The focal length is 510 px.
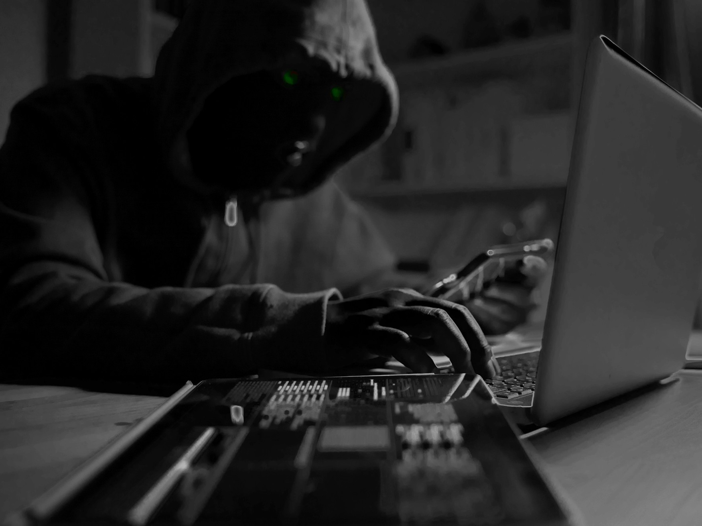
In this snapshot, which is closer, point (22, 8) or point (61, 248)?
point (61, 248)

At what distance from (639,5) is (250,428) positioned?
6.91ft

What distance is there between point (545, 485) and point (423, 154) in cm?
208

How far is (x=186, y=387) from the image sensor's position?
41cm

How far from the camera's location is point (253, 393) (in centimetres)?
40

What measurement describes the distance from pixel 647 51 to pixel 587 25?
225mm

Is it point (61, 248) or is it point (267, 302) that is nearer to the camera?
point (267, 302)

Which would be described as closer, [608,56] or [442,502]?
[442,502]

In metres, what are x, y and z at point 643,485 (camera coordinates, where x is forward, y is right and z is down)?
(0.29, 0.17, 0.13)

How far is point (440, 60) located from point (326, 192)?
91cm

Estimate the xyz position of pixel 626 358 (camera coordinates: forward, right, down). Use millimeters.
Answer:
(465, 252, 87)

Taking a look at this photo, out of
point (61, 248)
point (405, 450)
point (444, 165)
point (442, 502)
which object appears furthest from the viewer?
point (444, 165)

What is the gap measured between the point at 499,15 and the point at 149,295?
210cm

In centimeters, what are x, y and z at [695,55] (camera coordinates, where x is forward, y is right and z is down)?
(170, 115, -69)

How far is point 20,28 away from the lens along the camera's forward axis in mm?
1792

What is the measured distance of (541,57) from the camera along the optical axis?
6.43 feet

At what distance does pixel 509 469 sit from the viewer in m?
0.24

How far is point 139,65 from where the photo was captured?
6.40 ft

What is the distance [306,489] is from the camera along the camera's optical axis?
0.23m

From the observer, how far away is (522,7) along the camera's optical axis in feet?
6.99

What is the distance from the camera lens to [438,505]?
210mm

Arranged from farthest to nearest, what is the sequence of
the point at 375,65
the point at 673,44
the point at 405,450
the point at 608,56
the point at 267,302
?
the point at 673,44
the point at 375,65
the point at 267,302
the point at 608,56
the point at 405,450

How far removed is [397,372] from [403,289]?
98 mm
